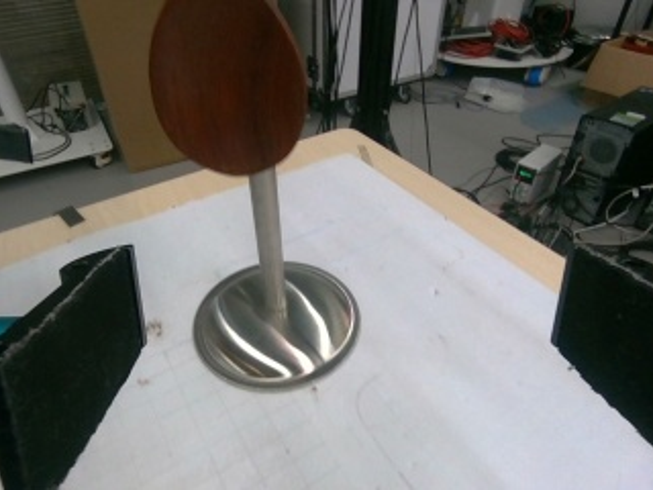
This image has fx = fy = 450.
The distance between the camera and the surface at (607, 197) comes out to 1.5 m.
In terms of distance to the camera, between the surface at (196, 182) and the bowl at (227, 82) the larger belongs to the surface at (196, 182).
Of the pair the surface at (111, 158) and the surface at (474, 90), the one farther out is the surface at (474, 90).
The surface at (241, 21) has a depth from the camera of 0.2 m.
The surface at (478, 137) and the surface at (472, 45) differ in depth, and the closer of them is the surface at (478, 137).
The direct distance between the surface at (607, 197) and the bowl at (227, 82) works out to 1.6 m.
